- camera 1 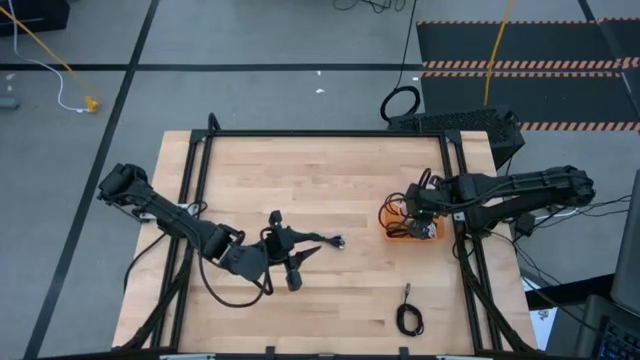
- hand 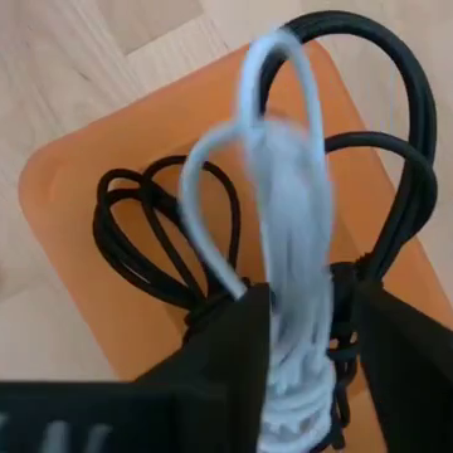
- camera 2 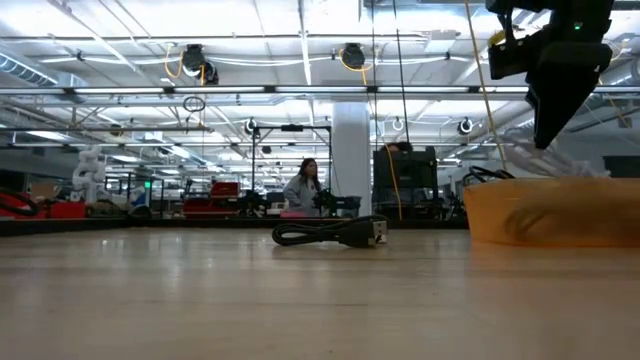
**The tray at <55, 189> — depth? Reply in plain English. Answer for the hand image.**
The depth is 20.0 centimetres.

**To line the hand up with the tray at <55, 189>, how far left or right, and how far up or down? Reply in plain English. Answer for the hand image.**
11.7 centimetres left and 0.3 centimetres up to line up with the tray at <55, 189>.

